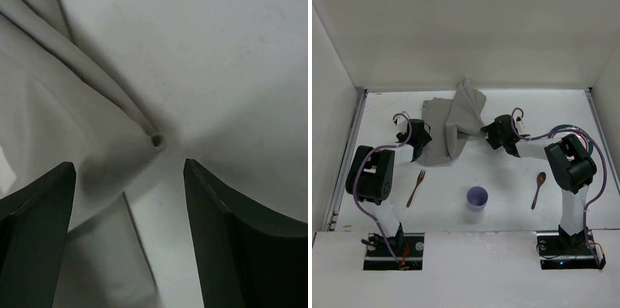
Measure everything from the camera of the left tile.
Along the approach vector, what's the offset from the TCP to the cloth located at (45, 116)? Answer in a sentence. The axial distance from the jaws to the cloth located at (45, 116) is 5.4 centimetres.
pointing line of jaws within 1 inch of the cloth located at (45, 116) no
